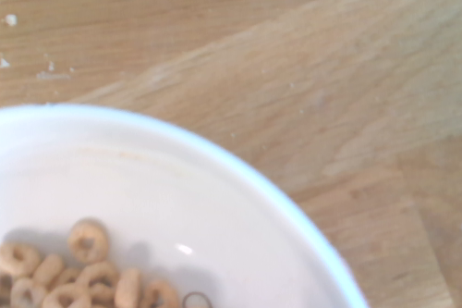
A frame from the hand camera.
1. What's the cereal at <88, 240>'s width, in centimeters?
1.2 centimeters
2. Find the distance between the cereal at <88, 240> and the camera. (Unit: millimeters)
161 millimeters
